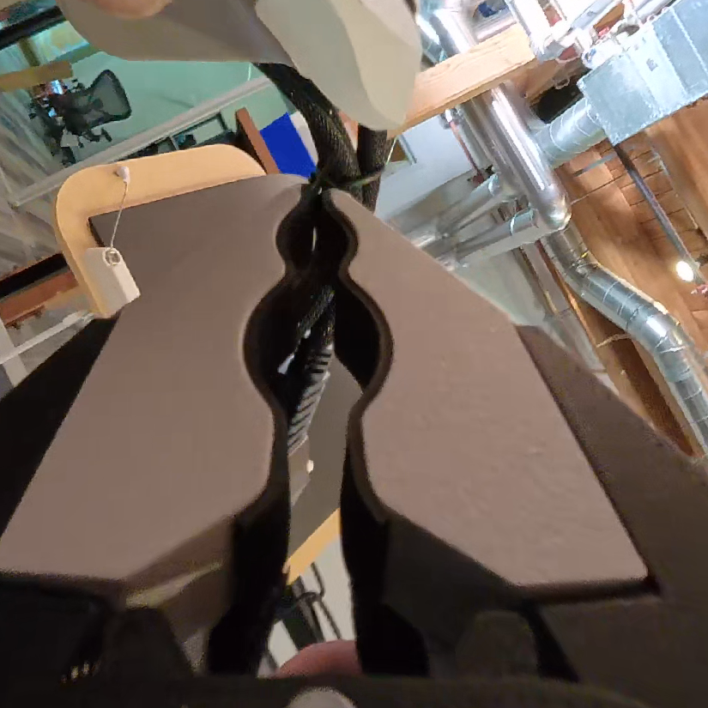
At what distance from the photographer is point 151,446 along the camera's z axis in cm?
7.7

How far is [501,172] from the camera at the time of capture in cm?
360.4

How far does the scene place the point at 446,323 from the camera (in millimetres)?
96

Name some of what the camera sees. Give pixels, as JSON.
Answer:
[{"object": "HDMI cable", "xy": [309, 373]}]

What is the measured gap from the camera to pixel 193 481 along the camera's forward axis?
0.245 ft

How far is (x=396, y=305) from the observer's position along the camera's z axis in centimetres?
9.9

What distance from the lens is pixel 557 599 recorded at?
2.67 inches
